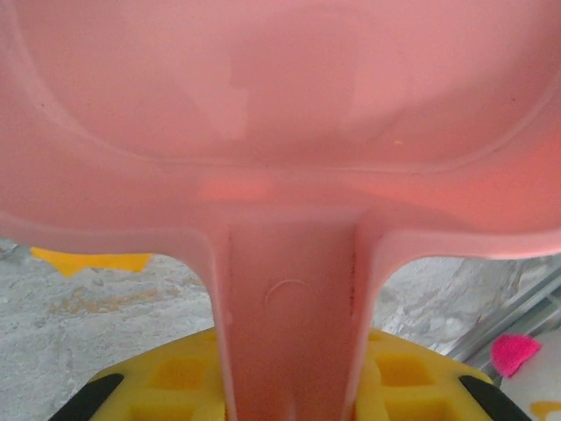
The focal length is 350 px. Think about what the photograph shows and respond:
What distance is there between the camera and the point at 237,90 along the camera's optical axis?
0.076m

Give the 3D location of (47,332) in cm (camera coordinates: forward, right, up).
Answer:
(23.6, -16.5, -8.5)

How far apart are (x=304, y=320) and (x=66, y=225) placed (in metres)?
0.042

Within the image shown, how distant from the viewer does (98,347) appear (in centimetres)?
24.4

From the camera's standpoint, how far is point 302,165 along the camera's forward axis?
7.8 centimetres

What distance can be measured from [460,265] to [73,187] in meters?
0.303

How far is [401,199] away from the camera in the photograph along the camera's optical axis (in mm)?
66

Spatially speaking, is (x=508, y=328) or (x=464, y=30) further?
(x=508, y=328)

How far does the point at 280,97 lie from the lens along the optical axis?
76mm

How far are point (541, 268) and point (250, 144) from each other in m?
0.343

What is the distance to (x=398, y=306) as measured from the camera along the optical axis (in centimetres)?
28.7

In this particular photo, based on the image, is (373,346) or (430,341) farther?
(430,341)

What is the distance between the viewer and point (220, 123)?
3.05 inches

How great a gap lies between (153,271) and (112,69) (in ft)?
0.638

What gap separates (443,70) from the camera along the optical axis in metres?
0.075

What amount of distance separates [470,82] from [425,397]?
65mm

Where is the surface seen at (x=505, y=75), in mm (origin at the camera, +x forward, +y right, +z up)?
(74, 48, 29)

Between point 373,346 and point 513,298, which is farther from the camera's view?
point 513,298

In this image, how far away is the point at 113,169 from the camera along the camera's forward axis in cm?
7.5

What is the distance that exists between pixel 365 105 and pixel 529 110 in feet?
0.114

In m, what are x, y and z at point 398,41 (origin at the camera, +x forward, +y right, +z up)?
(0.074, 0.025, 0.037)
